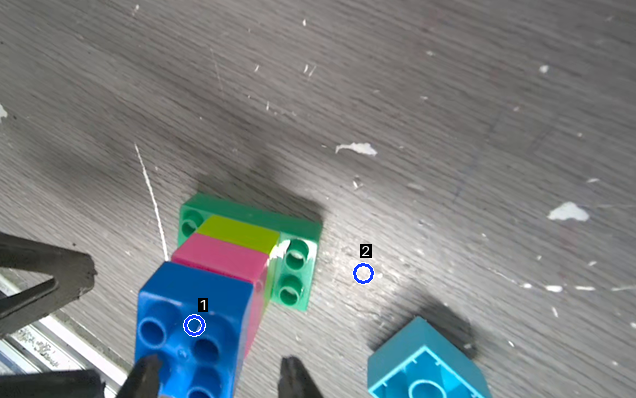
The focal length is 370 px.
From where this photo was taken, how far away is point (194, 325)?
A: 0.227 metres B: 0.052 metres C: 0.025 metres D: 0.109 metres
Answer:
D: 0.109 metres
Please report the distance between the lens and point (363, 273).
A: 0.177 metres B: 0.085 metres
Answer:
A: 0.177 metres
